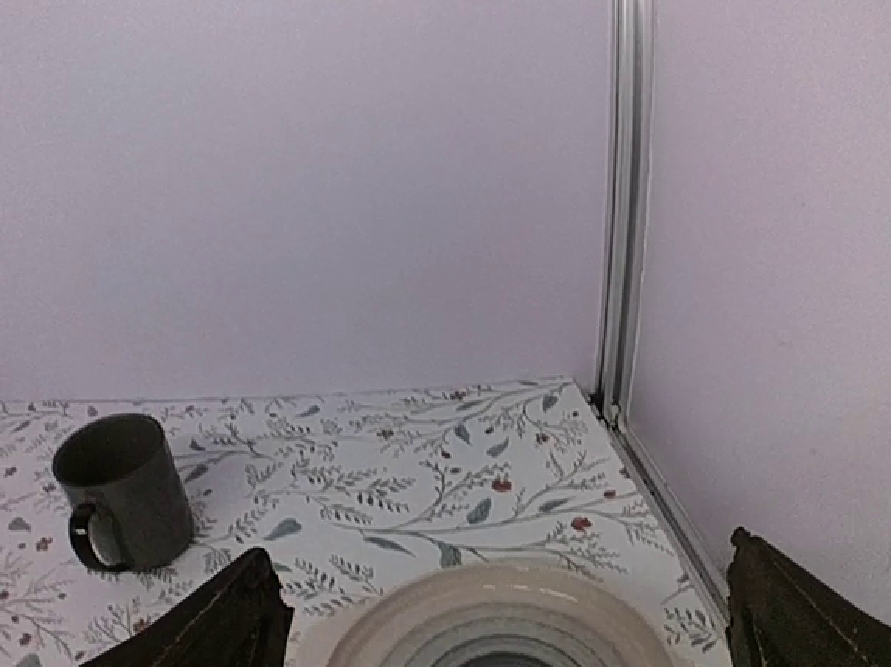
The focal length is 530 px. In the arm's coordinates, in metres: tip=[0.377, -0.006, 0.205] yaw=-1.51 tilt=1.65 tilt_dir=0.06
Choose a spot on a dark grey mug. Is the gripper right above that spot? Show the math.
Dark grey mug: at (131, 523)
Spot straight below the gripper: below the picture
Gap right in the picture ≈ -0.244 m
Gap up in the picture ≈ 0.136 m
Picture right, in the arm's axes = (cos(yaw), sin(yaw)) = (cos(-1.51), sin(-1.51)) = (0.061, -0.998)
Picture up, in the arm's axes = (-sin(yaw), cos(yaw)) = (0.998, 0.061)
Move = gap right × picture right + gap up × picture up = -0.244 × (0.061, -0.998) + 0.136 × (0.998, 0.061) = (0.121, 0.252) m
New position = tip + move = (0.377, -0.006) + (0.121, 0.252) = (0.498, 0.246) m
Length of the move = √(0.121² + 0.252²) = 0.280 m
Lined up (within 0.02 m)? 0.280 ≥ 0.02, so no
